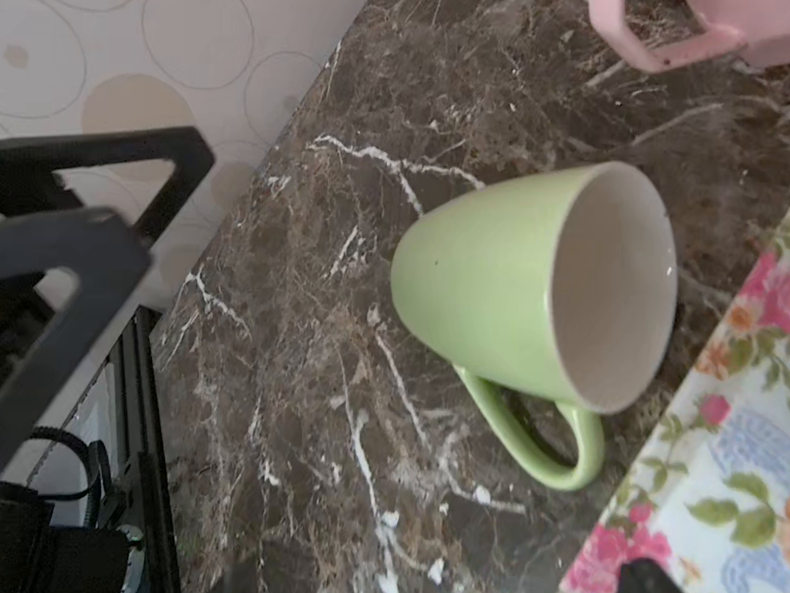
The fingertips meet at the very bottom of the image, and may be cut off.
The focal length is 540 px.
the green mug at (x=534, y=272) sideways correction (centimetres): 3 right
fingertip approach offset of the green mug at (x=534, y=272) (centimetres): 9
